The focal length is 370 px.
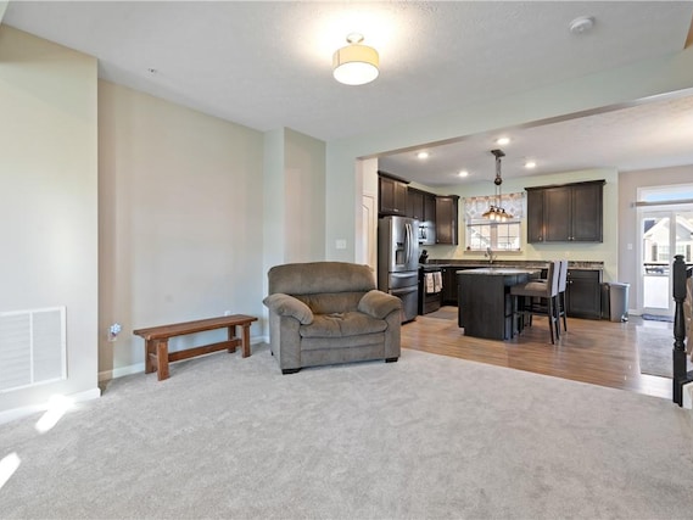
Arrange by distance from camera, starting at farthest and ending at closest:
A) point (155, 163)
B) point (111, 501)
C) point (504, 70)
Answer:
point (155, 163) → point (504, 70) → point (111, 501)

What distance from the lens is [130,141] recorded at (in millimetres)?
3417

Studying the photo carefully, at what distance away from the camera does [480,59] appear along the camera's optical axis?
286cm

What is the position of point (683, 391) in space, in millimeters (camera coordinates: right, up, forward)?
(2454, -956, 2688)

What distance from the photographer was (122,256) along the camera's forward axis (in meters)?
3.36

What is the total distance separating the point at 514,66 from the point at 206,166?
10.1ft

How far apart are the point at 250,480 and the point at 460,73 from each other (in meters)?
3.24

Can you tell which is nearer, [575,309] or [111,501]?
[111,501]

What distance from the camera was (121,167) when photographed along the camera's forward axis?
335 cm

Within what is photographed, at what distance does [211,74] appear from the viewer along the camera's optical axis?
3150mm

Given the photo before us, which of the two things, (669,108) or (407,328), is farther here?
(407,328)

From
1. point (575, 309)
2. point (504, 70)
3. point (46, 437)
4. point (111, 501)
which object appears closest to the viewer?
point (111, 501)

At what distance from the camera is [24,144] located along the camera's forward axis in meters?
2.59

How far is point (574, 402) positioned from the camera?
8.93ft

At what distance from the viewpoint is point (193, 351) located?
352cm

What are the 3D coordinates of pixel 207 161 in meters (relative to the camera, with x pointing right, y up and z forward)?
(-1.50, 1.07, 4.03)

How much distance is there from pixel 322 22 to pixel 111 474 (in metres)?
2.87

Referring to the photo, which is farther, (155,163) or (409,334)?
(409,334)

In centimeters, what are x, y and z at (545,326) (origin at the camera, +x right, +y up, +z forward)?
(296, -100, 553)

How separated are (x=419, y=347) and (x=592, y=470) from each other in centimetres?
244

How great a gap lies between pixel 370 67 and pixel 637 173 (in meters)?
6.40

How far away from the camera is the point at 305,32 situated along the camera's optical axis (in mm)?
2529

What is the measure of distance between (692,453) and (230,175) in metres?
4.41
